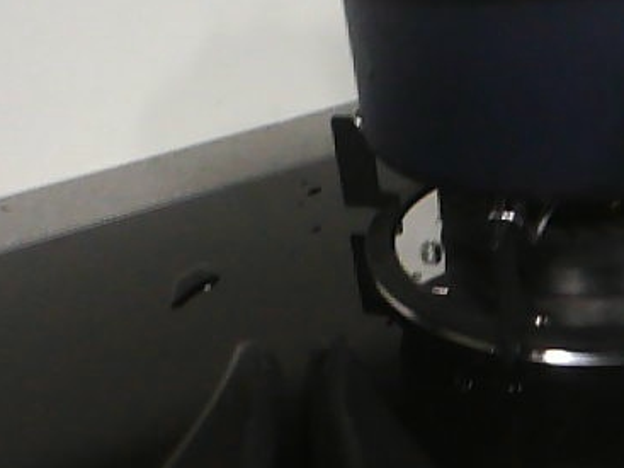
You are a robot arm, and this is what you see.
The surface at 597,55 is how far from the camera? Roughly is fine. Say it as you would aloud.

Two hundred fifty-two millimetres

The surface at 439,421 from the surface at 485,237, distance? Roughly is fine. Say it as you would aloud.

Seventy-seven millimetres

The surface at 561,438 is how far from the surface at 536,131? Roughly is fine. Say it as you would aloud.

Ninety-eight millimetres

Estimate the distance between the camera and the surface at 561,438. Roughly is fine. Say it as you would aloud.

Two hundred seventy-seven millimetres

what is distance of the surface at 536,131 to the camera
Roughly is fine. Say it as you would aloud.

Two hundred sixty-nine millimetres

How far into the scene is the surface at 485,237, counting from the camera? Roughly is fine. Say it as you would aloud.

Three hundred thirty-one millimetres

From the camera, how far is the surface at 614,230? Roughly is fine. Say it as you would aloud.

Three hundred nine millimetres

